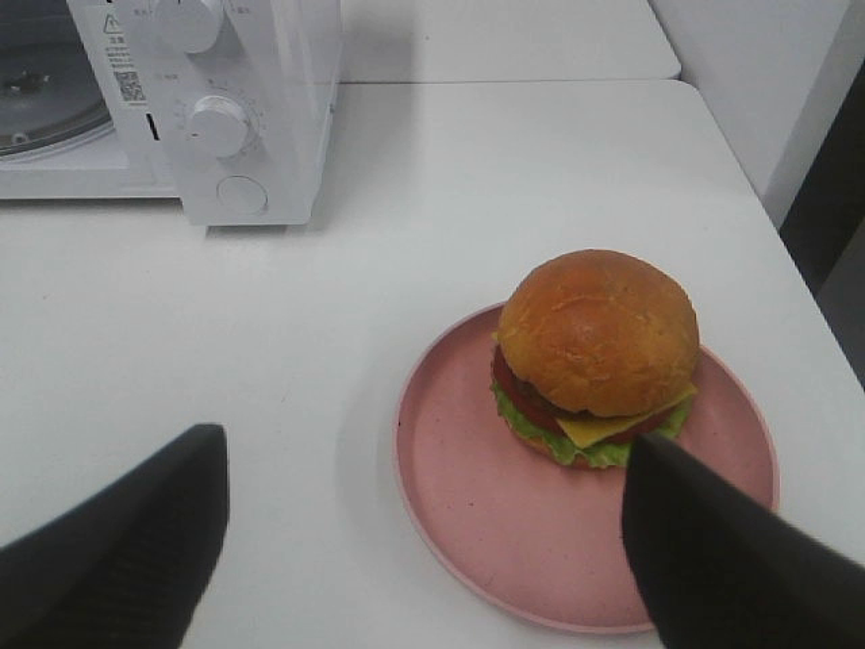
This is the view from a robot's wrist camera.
the round pink plate located at (x=475, y=499) range from camera: 366mm
the burger located at (x=595, y=354) left or right of hand: Right
forward gap from the gripper tips along the approach axis to the burger located at (x=595, y=354): 200mm
the round pink plate located at (x=475, y=499) left/right from fingers: 27mm right
